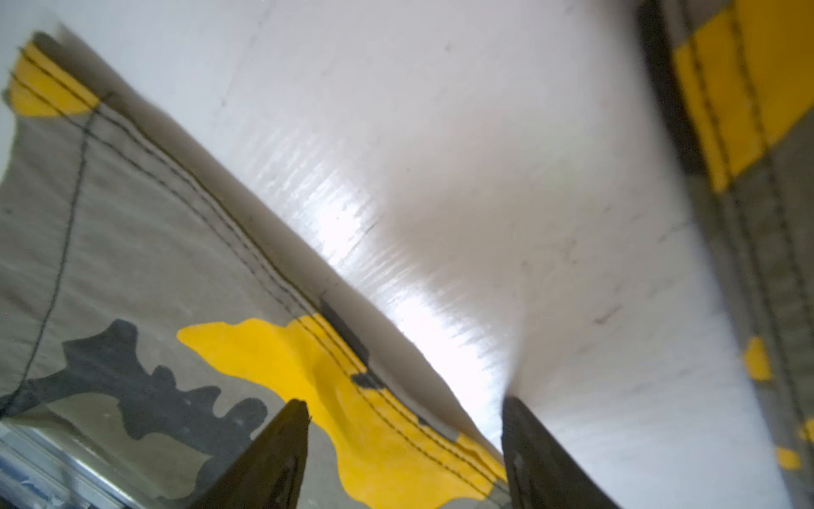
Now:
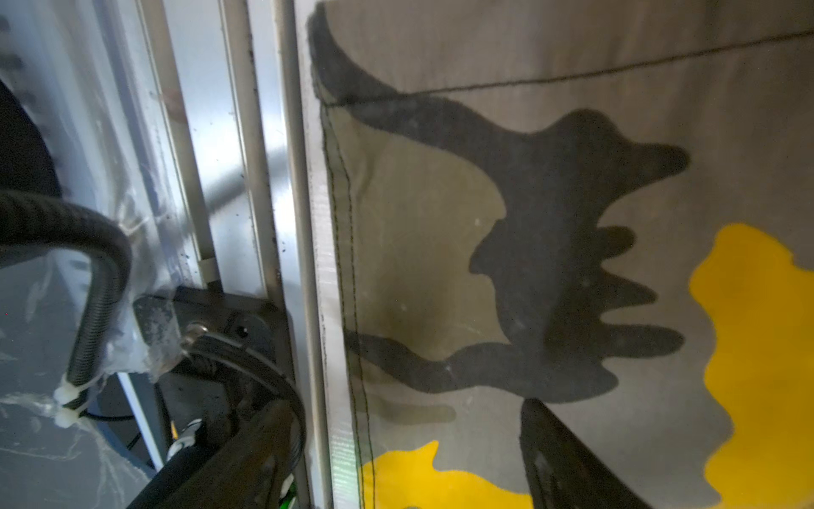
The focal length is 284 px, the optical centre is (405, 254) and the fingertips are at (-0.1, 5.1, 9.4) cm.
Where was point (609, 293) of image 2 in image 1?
[200, 400]
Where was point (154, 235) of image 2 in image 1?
out of view
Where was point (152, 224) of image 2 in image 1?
out of view
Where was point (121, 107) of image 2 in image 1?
out of view
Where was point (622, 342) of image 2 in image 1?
[241, 422]
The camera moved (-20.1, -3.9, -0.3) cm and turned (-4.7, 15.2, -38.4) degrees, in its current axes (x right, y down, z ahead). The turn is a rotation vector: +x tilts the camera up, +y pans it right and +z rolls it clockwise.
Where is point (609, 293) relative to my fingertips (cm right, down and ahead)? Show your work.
In image 1: (200, 400)
Lens distortion: small
Corrected for the turn = (200, 400) rotated by (4.7, -15.2, 38.4) degrees = (4, 182)
Shift in x = 4 − 609 = -605 px
Pixels from centre = 4 − 405 = -401 px
Depth = (focal length × move right − pixels from centre × move ahead) / shift = (284 × (-20.1) − (-401) × (-0.3)) / (-605) = (-5708.4 − 120.3) / (-605) = -5828.7 / (-605) = 9.6 cm
Right of the camera = (x − centre x) × depth / focal length = (609 − 405) × 9.6 / 284 = 6.9 cm
Down from the camera = (y − centre y) × depth / focal length = (293 − 254) × 9.6 / 284 = 1.3 cm
Offset = (right, down, depth) − fingertips = (6.9, 1.3, 9.6) − (-0.1, 5.1, 9.4) = (7.0, -3.8, 0.2) cm
Between the fingers? no
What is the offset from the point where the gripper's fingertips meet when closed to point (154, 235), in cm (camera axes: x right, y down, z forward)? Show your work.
In image 1: out of view, so can't triangulate
Depth by eye ≈ 11.6 cm
Right of the camera = (x − centre x) × depth / focal length = (154 − 405) × 11.6 / 284 = -10.3 cm
Down from the camera = (y − centre y) × depth / focal length = (235 − 254) × 11.6 / 284 = -0.8 cm
Offset = (right, down, depth) − fingertips = (-10.3, -0.8, 11.6) − (-0.1, 5.1, 9.4) = (-10.2, -5.9, 2.2) cm
Between the fingers? no
